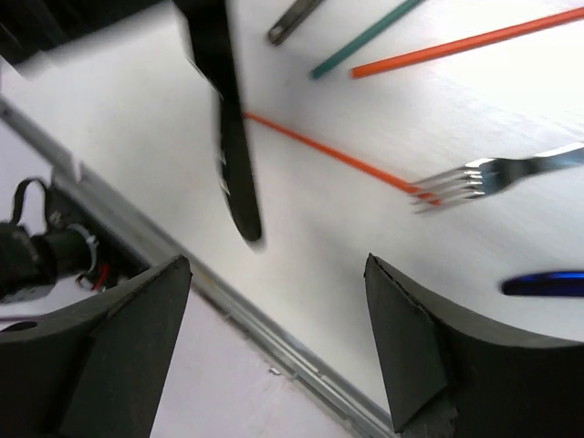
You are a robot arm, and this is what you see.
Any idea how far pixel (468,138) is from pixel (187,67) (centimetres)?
25.8 centimetres.

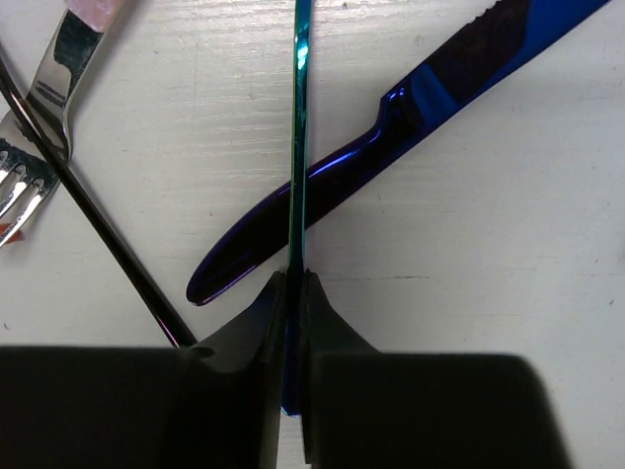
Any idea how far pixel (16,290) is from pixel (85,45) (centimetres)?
10.6 centimetres.

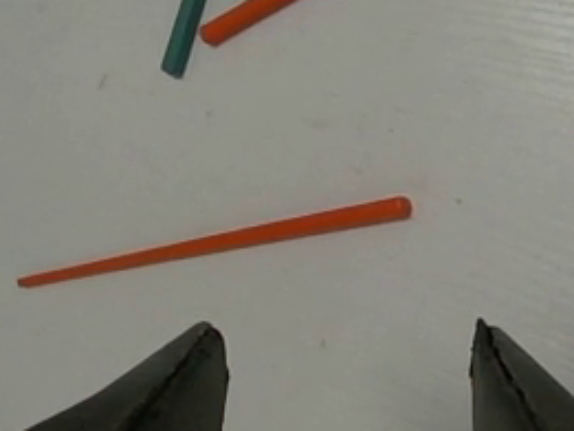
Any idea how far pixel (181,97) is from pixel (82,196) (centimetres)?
6.5 centimetres.

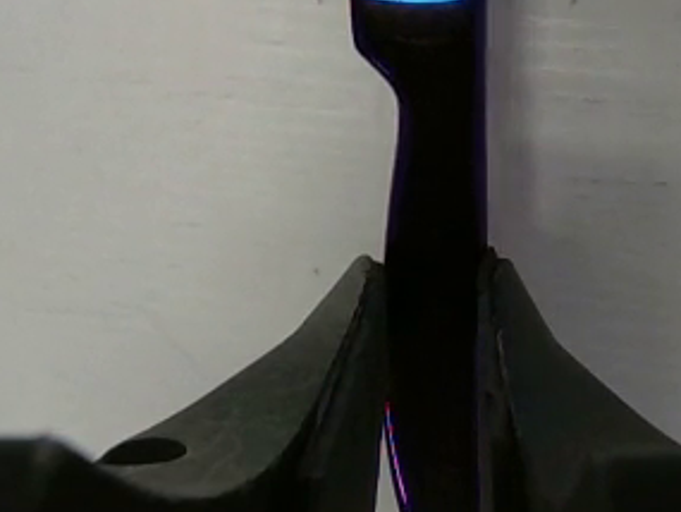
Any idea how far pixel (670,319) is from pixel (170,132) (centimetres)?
9.3 centimetres.

